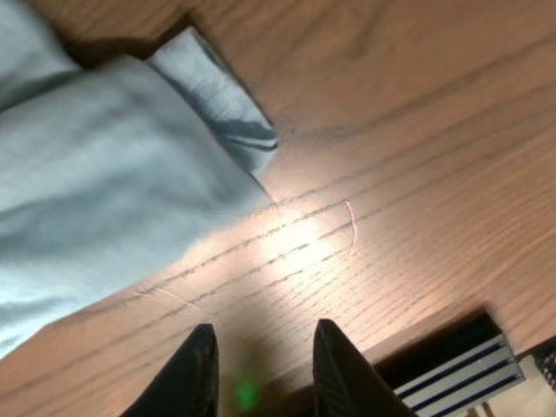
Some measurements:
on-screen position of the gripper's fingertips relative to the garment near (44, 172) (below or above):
below
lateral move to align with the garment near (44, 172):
0.108 m to the left
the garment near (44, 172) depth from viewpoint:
0.208 m
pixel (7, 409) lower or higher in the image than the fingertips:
lower
